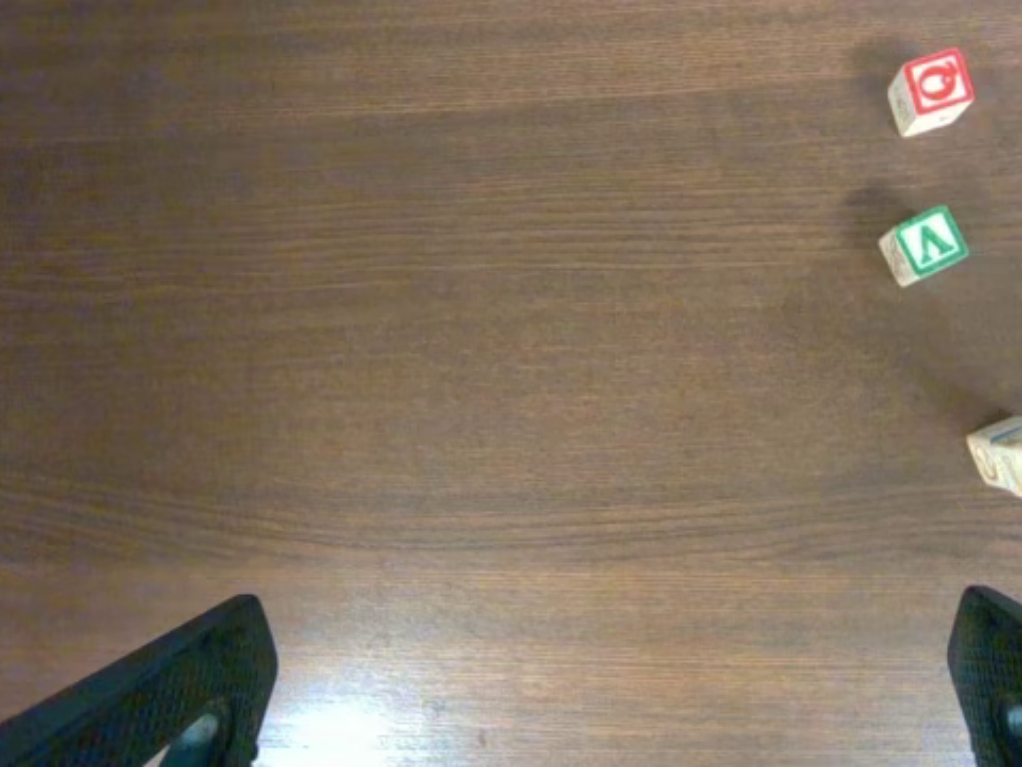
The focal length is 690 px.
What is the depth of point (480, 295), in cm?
41.8
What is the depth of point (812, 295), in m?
0.40
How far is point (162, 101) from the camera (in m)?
0.45
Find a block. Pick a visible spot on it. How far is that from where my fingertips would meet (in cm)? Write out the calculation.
Where the fingertips would meet: at (610, 629), depth ≈ 9.5 cm
Block: at (935, 86), depth ≈ 36.0 cm
Ahead = object depth - fingertip depth = 36.0 - 9.5 = 26.5 cm
Right of the fingertips ≈ 16.8 cm
Down from the fingertips ≈ -19.0 cm
Distance = √(ahead² + right² + down²) = √(26.5² + 16.8² + (-19.0)²) = 36.7 cm
